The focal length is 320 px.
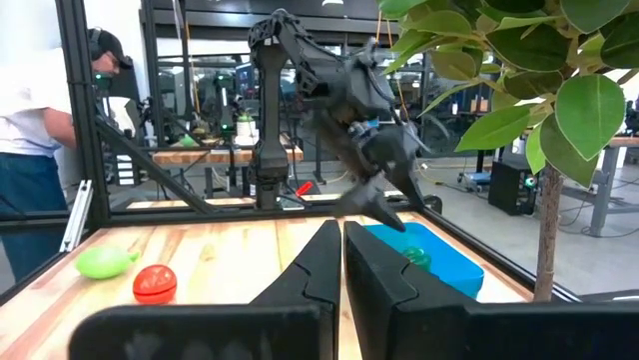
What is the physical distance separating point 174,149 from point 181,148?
4.1cm

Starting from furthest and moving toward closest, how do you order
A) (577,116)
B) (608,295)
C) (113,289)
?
(608,295)
(113,289)
(577,116)

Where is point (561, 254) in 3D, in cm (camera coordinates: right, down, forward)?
(192.0, 59.8, 253.8)

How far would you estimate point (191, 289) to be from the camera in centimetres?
46.5

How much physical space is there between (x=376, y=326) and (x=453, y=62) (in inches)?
6.65

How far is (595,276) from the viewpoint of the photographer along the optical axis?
7.323 ft

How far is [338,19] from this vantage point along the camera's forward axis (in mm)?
4703

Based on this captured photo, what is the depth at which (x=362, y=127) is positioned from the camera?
438 mm

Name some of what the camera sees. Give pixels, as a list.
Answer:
- person [40,150]

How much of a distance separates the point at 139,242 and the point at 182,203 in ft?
0.675

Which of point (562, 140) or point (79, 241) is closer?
point (562, 140)

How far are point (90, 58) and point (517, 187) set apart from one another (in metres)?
3.636

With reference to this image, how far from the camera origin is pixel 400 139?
42.9 cm

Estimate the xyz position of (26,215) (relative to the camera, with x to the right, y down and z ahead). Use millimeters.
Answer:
(-628, 79, 693)

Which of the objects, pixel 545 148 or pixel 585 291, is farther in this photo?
pixel 585 291

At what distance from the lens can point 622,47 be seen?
11.1cm

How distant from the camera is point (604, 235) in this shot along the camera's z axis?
2909mm

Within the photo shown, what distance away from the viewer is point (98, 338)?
3.6 cm
